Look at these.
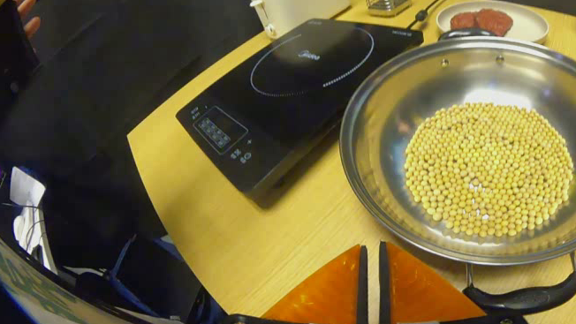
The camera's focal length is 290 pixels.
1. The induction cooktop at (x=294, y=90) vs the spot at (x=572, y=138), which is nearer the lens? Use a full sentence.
The induction cooktop at (x=294, y=90) and the spot at (x=572, y=138) differ in depth, and the closer of them is the spot at (x=572, y=138).
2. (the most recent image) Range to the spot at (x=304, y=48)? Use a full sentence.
In camera coordinates, the spot at (x=304, y=48) has a depth of 16.8 inches.
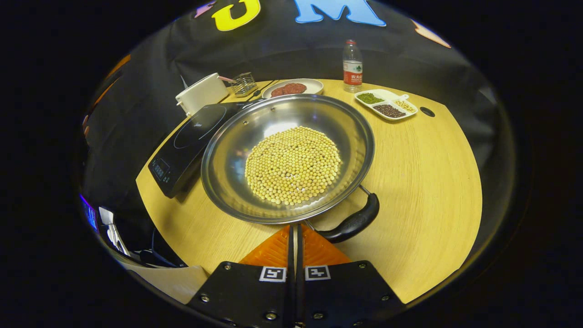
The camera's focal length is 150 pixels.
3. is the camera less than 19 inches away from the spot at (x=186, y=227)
yes
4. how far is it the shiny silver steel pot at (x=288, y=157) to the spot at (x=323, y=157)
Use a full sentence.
Going straight from the shiny silver steel pot at (x=288, y=157) to the spot at (x=323, y=157) covers 2.4 inches.
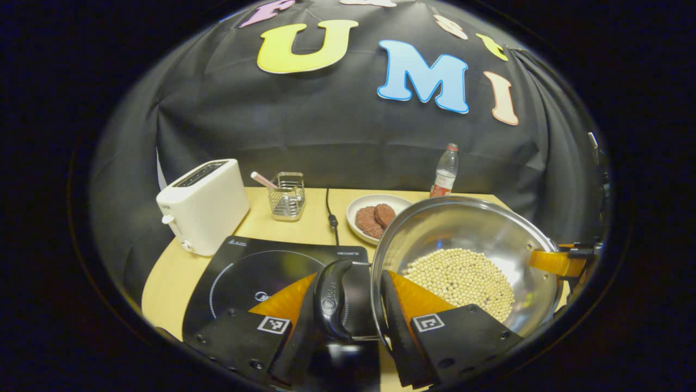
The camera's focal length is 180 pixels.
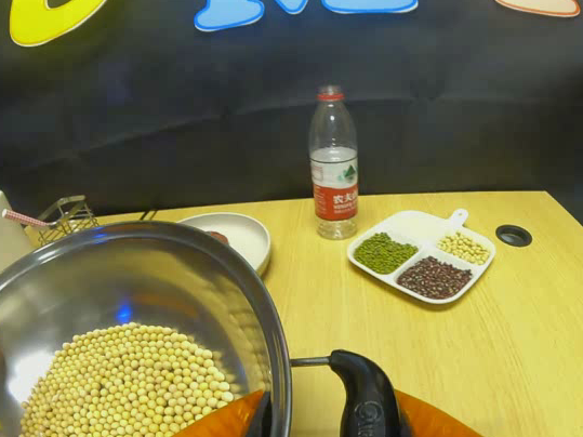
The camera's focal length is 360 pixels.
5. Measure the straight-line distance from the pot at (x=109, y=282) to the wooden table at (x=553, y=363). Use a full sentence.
As the crow flies, the pot at (x=109, y=282) to the wooden table at (x=553, y=363) is 15.9 inches.
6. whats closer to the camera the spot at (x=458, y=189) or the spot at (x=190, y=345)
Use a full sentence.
Between the spot at (x=458, y=189) and the spot at (x=190, y=345), the one more in the foreground is the spot at (x=190, y=345).
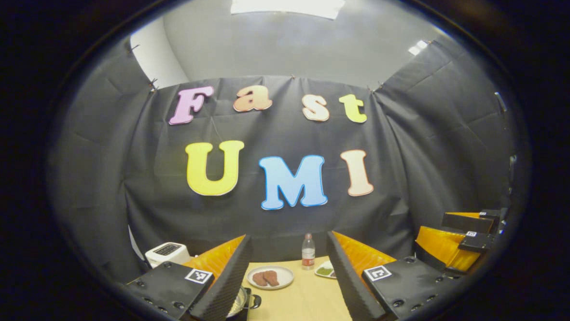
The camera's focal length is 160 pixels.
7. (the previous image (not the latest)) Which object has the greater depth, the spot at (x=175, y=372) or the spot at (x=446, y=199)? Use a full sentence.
Comparing the spot at (x=446, y=199) and the spot at (x=175, y=372), the more distant object is the spot at (x=446, y=199).
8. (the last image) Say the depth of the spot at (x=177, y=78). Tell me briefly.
The spot at (x=177, y=78) sits 68.6 inches from the camera.
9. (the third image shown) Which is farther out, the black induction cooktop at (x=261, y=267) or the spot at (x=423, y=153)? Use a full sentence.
Between the spot at (x=423, y=153) and the black induction cooktop at (x=261, y=267), the one that lies farther from the camera is the spot at (x=423, y=153).
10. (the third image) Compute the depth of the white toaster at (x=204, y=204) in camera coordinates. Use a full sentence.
In camera coordinates, the white toaster at (x=204, y=204) has a depth of 10.2 inches.
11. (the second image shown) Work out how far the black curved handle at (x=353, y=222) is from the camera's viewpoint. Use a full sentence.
The range from the camera to the black curved handle at (x=353, y=222) is 5.1 inches.
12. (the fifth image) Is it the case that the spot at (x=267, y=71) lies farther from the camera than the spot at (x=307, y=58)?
yes
